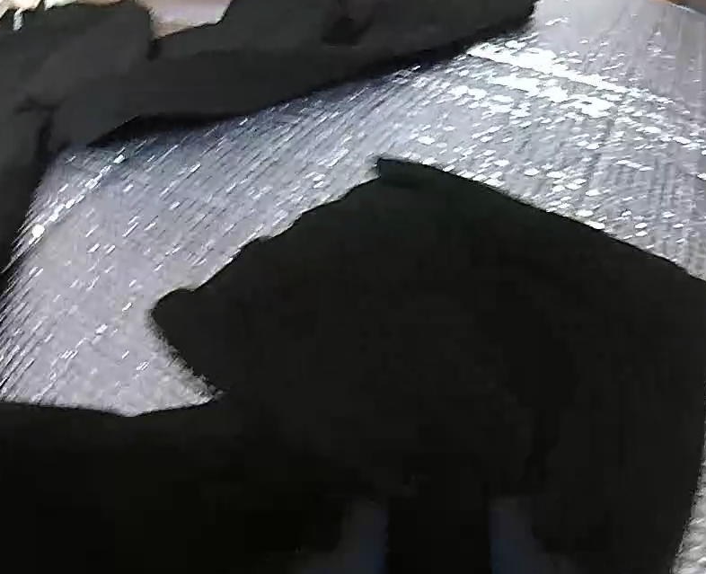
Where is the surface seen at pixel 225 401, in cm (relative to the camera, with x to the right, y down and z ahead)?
(-3.5, 3.0, 14.7)

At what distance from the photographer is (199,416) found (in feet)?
0.469

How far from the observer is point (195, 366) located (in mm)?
159

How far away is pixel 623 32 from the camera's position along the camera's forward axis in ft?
1.175

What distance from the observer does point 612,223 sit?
0.645 feet

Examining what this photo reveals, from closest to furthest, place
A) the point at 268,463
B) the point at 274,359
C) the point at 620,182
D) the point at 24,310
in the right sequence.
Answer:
the point at 268,463 < the point at 274,359 < the point at 24,310 < the point at 620,182

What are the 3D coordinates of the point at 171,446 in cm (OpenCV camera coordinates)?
(-4.7, 3.8, 13.0)

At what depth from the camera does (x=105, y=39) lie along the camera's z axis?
1.121ft

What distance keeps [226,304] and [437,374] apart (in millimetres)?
70

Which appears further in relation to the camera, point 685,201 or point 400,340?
point 685,201

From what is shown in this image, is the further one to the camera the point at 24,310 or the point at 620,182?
the point at 620,182

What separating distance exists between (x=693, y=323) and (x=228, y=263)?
0.159 meters

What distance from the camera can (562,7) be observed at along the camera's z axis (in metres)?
0.394

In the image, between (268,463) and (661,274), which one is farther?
(661,274)

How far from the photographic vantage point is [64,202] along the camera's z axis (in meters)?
0.230

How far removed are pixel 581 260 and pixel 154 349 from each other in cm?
14.1

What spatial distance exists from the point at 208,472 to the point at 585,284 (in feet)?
0.417

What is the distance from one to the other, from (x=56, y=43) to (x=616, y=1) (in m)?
0.473

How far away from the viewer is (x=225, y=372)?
0.509ft

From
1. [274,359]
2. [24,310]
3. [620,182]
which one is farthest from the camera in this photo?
[620,182]

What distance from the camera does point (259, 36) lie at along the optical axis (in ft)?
1.012

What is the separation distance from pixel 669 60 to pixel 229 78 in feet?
0.955

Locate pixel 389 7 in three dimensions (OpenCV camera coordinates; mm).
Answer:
(17, -184, 332)
